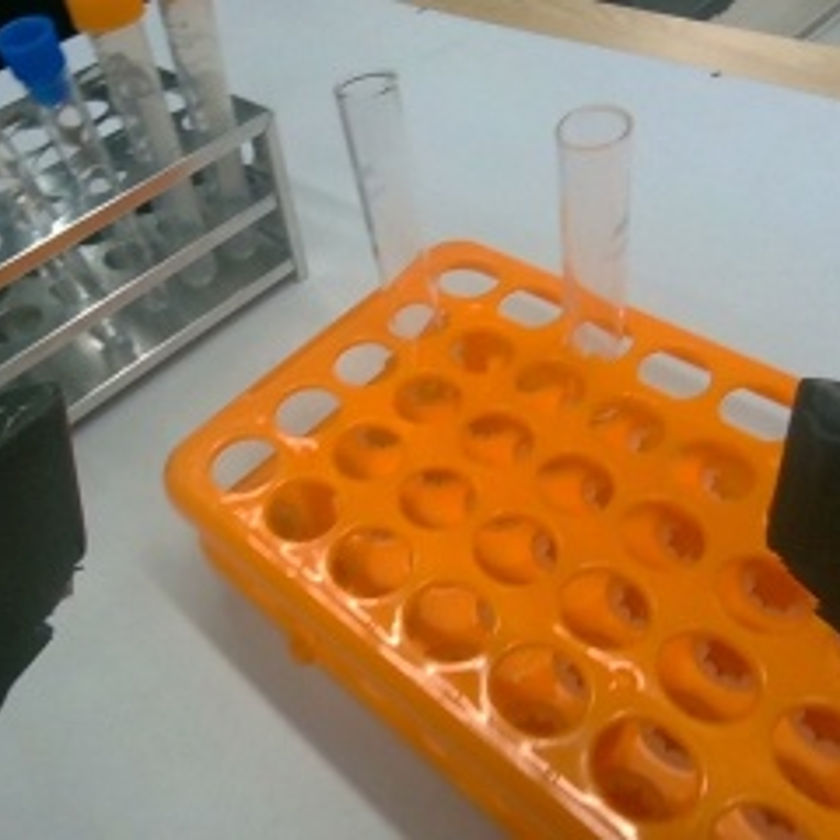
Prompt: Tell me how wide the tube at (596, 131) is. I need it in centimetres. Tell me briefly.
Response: To grasp the tube at (596, 131), the gripper must open about 1.4 centimetres.

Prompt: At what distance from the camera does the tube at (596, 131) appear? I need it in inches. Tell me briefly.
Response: The distance from the camera to the tube at (596, 131) is 6.1 inches.

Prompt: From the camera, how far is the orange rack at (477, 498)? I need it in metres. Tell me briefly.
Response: Seen from the camera, the orange rack at (477, 498) lies at a depth of 0.176 metres.

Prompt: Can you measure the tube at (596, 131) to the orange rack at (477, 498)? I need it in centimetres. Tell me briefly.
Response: The 3D distance between the tube at (596, 131) and the orange rack at (477, 498) comes to 8.3 centimetres.

